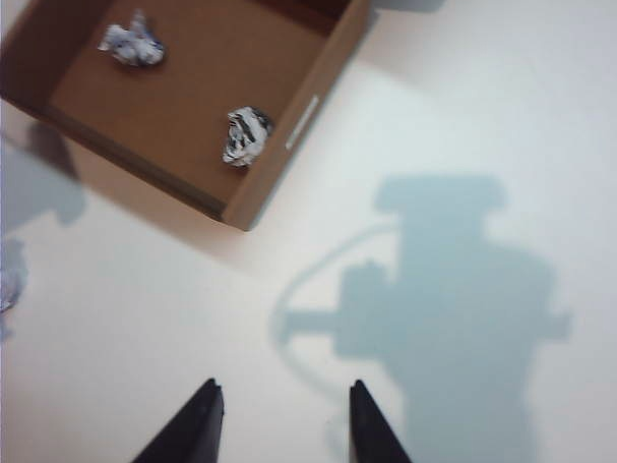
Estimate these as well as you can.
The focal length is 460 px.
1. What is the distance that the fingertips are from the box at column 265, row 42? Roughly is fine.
328mm
